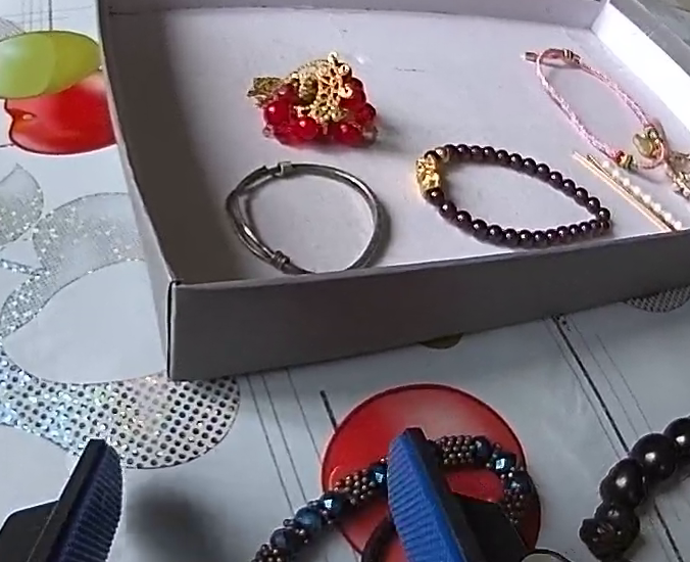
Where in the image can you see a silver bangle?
(308, 217)

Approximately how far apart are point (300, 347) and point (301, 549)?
46 millimetres

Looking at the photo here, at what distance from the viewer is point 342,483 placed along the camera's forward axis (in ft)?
0.44

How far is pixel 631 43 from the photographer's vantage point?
331 millimetres

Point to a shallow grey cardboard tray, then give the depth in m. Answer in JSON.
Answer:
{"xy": [462, 298], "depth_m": 0.154}

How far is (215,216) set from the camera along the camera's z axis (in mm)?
180

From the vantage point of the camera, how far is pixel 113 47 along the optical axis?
22.6cm

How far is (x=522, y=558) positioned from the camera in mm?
82

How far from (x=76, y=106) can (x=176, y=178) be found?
0.06m

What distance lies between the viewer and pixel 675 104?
1.021ft

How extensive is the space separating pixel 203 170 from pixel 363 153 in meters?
0.06

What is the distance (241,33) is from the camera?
0.828 ft

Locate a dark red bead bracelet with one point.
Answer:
(513, 195)

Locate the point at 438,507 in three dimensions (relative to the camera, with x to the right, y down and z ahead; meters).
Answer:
(0.016, 0.036, 0.095)

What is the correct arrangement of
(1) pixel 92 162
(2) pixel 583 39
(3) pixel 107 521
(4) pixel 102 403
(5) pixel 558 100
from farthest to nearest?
(2) pixel 583 39, (5) pixel 558 100, (1) pixel 92 162, (4) pixel 102 403, (3) pixel 107 521

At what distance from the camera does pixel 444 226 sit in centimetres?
20.2

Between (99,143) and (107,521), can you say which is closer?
(107,521)

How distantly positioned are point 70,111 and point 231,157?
6.3 cm

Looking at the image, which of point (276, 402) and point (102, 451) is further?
point (276, 402)

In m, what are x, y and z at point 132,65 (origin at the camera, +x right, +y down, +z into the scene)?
(-0.079, -0.083, 0.220)
